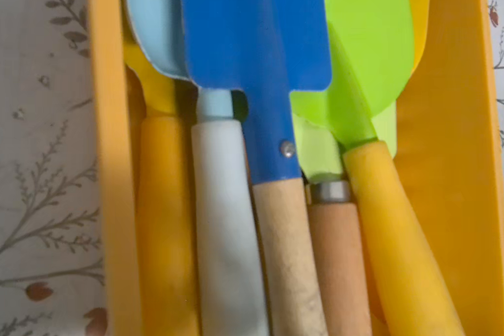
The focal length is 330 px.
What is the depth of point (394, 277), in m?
0.12
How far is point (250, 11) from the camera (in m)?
0.11
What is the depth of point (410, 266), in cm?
12.0
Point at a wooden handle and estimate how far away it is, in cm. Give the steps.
Pixel: (299, 327)
Edges: (273, 328), (324, 322)
Span in the image = √((324 - 273)² + (328 - 322)²) = 51 px
Actual span ≈ 1.7 cm
Depth = focal length · actual span / span in the image = 330 · 1.7 / 51 = 11.0 cm
